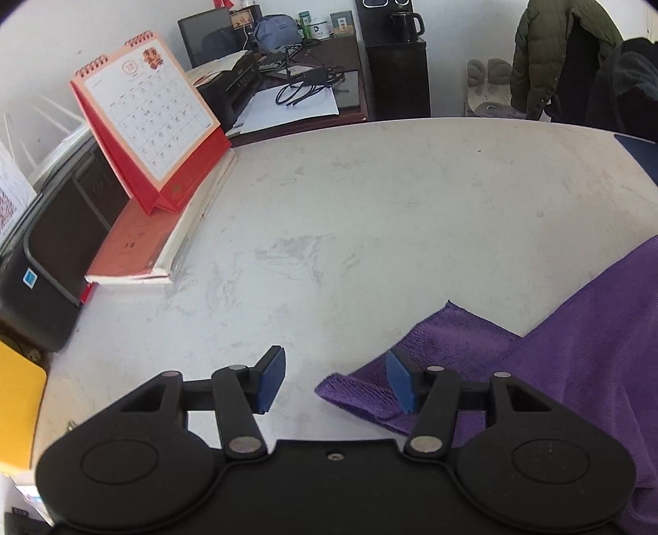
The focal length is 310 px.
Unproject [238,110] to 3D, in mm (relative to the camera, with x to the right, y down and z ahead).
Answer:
(-238, -418, 634)

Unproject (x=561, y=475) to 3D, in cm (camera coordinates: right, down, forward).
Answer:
(4.6, 4.0, 4.1)

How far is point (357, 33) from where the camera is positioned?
4.010ft

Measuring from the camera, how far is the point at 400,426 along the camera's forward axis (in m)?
0.189

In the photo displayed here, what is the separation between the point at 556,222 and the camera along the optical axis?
27.5 centimetres

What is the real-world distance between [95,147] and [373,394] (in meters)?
0.526

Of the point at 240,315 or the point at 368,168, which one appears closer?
the point at 240,315

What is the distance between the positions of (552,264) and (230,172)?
0.464 meters

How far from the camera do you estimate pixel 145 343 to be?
0.294 m

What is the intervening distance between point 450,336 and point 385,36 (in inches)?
67.04

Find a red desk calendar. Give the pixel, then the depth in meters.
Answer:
(152, 119), 0.306 meters

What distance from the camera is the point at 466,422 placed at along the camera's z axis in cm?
18.2

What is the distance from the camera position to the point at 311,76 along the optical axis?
669 millimetres

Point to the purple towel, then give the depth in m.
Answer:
(584, 354), 0.191 m

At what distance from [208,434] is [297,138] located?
453 millimetres

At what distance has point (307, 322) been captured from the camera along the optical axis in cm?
27.1

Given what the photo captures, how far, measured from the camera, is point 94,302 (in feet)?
1.179

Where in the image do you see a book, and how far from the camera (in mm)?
[140, 247], 349 mm

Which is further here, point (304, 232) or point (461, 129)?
point (461, 129)

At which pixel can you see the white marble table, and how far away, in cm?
(370, 214), 33.3 cm

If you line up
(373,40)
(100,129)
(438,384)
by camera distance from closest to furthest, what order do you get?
(438,384) < (100,129) < (373,40)

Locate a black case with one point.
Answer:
(54, 255)
